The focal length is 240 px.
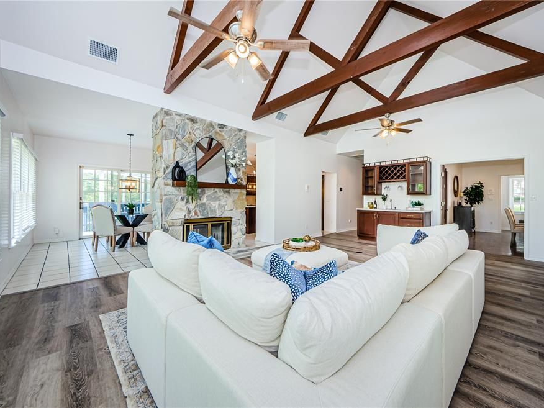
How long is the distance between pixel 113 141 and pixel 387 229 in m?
6.98

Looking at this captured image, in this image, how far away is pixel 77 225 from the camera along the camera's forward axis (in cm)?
640

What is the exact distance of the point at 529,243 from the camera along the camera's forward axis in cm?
413

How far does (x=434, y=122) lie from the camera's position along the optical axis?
17.9 feet

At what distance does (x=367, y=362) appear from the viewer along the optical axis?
82cm

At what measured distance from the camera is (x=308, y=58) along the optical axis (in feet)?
14.9

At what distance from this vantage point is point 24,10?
2.79m

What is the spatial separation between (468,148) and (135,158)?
8.61 metres

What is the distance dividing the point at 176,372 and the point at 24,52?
4158 millimetres

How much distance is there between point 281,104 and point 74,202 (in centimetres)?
577

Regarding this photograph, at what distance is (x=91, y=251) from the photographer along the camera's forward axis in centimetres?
506

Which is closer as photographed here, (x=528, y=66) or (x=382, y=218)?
(x=528, y=66)

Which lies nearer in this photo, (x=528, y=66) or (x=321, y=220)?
(x=528, y=66)

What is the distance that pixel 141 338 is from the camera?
157 centimetres

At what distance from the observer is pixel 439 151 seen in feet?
17.7

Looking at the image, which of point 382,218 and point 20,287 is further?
point 382,218

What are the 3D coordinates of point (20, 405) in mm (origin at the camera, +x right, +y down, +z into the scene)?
(-1408, 1137, 1432)

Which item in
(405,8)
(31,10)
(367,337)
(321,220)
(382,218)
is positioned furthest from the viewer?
(321,220)

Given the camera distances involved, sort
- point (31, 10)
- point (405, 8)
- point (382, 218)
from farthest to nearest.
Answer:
point (382, 218) > point (405, 8) > point (31, 10)

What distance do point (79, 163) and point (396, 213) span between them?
26.7ft

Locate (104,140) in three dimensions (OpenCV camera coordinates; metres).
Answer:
(-4.24, -1.63, 6.35)

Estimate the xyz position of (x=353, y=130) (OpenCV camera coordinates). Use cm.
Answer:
(247, -220, 693)

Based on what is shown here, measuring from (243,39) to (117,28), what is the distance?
1859 millimetres
